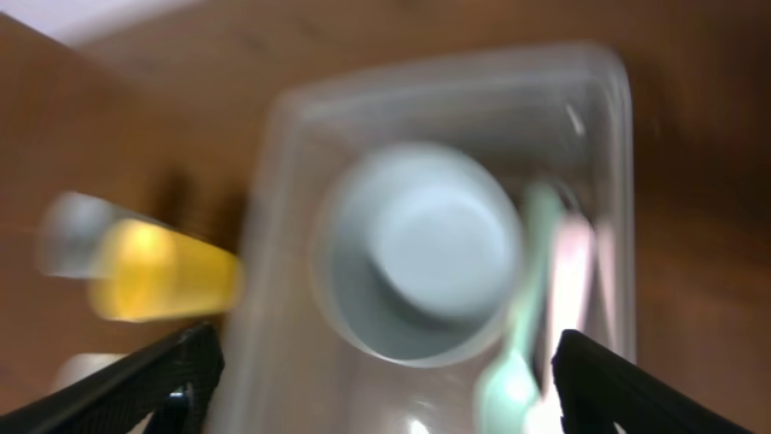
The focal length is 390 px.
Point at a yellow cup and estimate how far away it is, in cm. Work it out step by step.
Location: (166, 281)
Edges: (158, 319), (170, 230)
Size in the image = √((170 − 158)² + (319 − 230)²) = 90 px
Actual size ≈ 7.0 cm
Distance from the camera = focal length × actual size ÷ size in the image = 390 × 7.0 ÷ 90 = 30.3 cm
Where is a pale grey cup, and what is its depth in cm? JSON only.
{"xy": [416, 265], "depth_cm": 27.5}
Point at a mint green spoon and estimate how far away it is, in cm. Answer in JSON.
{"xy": [507, 386], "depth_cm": 23.2}
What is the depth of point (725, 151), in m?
0.225
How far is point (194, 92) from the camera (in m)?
0.493
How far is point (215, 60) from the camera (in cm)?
49.0
